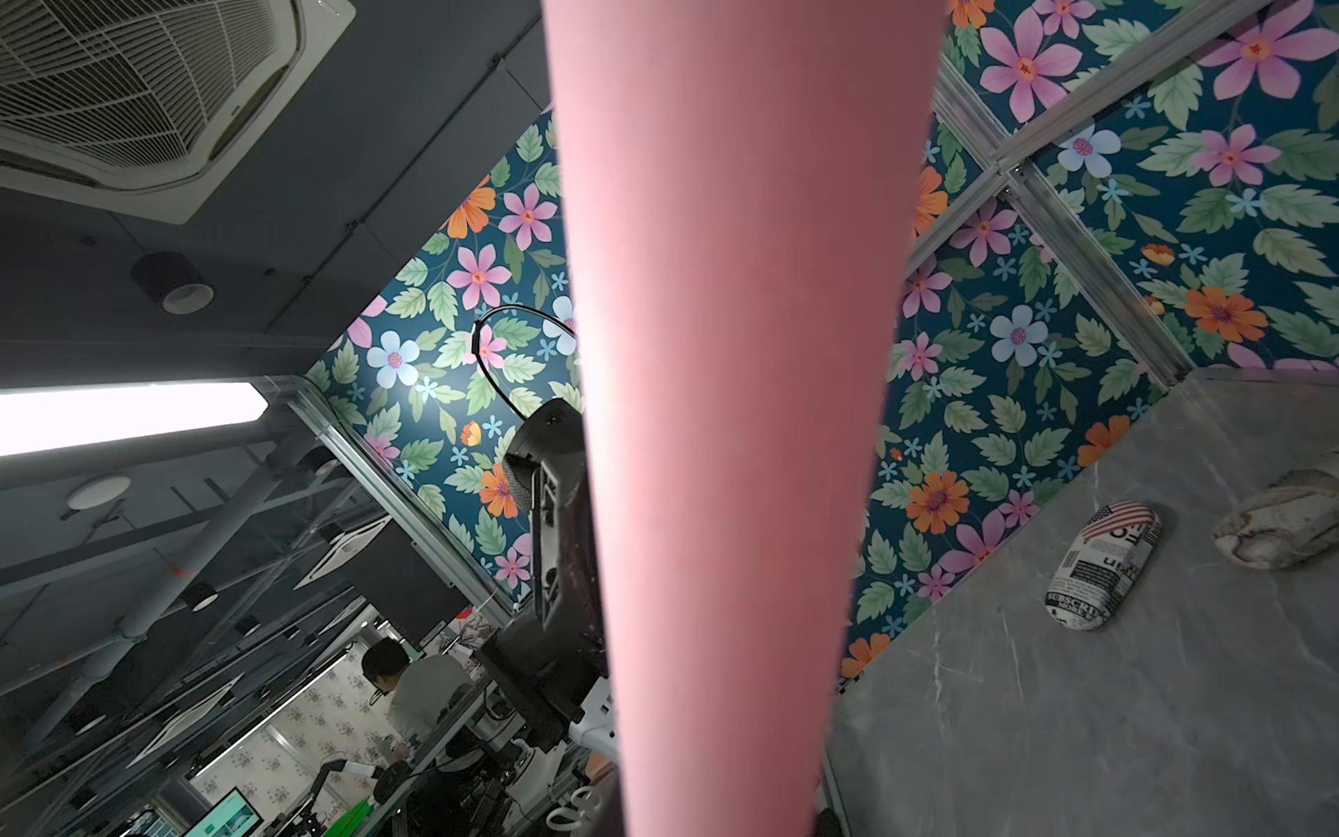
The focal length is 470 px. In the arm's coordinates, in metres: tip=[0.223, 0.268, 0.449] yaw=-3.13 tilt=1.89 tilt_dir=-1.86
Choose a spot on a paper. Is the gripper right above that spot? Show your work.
Paper: pixel (731, 363)
Spot straight below the gripper: below the picture
Offset right in the picture ≈ 0.040 m
Offset up in the picture ≈ -0.043 m, after correcting for the viewing angle (in raw pixels, the point is above the landing spot)
Picture right, in the arm's axes = (cos(yaw), sin(yaw)) = (cos(-3.13), sin(-3.13)) = (-1.000, -0.012)
Picture up, in the arm's axes = (-sin(yaw), cos(yaw)) = (0.012, -1.000)
Move = offset right × picture right + offset up × picture up = 0.040 × (-1.000, -0.012) + (-0.043) × (0.012, -1.000) = (-0.041, 0.043) m
Goal = tip + move = (0.223, 0.268) + (-0.041, 0.043) = (0.182, 0.311) m
Distance to move = √((-0.041)² + 0.043²) = 0.059 m
Lined up (within 0.02 m)? 0.059 ≥ 0.02, so no
